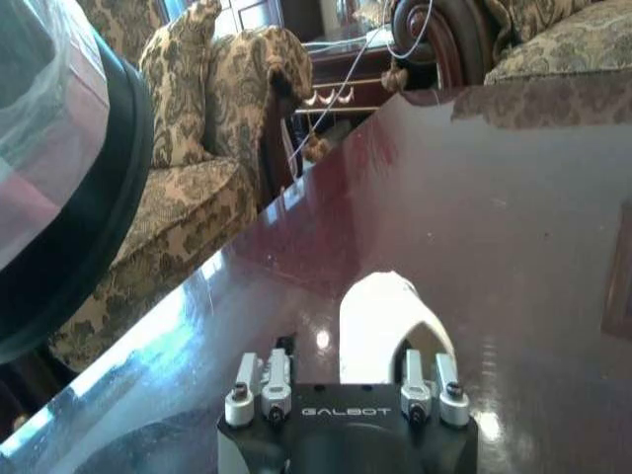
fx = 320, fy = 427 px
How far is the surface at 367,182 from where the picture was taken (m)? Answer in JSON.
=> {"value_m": 0.475}
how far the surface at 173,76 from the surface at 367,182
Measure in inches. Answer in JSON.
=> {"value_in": 30.5}
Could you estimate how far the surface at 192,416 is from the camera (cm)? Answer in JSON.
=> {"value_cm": 25.1}
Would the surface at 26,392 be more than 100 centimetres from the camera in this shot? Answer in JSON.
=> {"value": false}
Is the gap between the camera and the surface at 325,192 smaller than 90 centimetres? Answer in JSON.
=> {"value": true}
